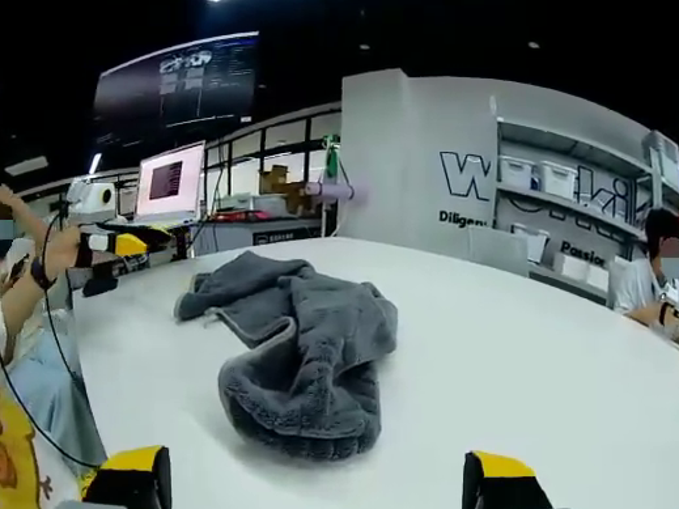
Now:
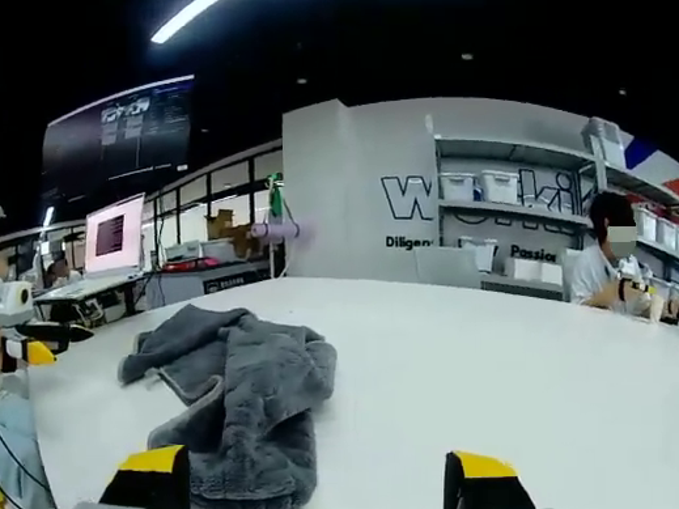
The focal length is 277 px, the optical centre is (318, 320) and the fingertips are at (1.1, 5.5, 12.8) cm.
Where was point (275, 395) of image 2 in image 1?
[353, 339]
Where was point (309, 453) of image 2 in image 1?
[375, 401]
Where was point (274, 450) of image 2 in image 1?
[345, 393]
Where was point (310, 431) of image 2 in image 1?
[375, 380]
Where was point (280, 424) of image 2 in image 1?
[349, 370]
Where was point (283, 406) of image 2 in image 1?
[357, 351]
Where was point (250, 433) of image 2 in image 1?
[331, 371]
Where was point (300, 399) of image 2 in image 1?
[370, 348]
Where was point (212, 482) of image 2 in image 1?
[289, 416]
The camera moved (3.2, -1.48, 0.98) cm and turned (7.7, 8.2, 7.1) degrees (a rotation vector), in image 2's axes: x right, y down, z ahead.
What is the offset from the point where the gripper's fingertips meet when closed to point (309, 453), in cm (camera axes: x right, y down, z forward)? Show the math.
Same point in image 1: (375, 401)
Lens distortion: too large to triangulate
Depth ≈ 19.1 cm
Right of the camera ≈ -0.7 cm
Down from the camera ≈ 10.0 cm
Offset = (right, down, depth) − fingertips = (-0.7, 10.0, 19.1) − (1.1, 5.5, 12.8) = (-1.8, 4.5, 6.3) cm
Between the fingers? no
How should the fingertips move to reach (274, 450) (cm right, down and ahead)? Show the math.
Same point in image 1: (345, 393)
Lens distortion: too large to triangulate
Depth ≈ 17.2 cm
Right of the camera ≈ -3.0 cm
Down from the camera ≈ 8.9 cm
Offset = (right, down, depth) − fingertips = (-3.0, 8.9, 17.2) − (1.1, 5.5, 12.8) = (-4.1, 3.4, 4.4) cm
Between the fingers? no
